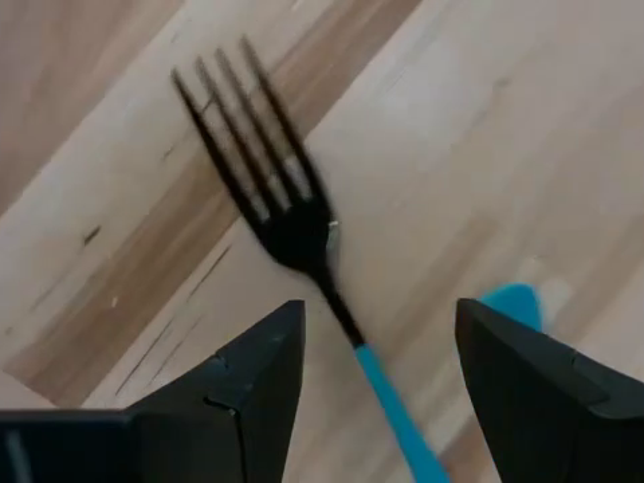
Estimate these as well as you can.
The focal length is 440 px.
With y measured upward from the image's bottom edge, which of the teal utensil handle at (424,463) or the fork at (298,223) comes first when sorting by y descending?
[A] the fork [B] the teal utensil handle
[A]
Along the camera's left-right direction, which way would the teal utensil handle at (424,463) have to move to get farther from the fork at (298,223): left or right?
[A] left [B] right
[B]
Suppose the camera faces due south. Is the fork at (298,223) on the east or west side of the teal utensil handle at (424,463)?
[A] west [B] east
[B]
